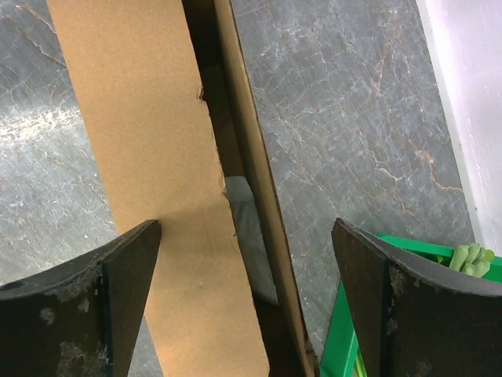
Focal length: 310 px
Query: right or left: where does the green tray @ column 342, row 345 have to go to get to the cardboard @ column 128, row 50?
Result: left
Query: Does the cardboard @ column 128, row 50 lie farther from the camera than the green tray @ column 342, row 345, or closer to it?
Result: closer
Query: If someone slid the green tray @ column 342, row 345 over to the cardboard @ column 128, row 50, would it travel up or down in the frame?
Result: up
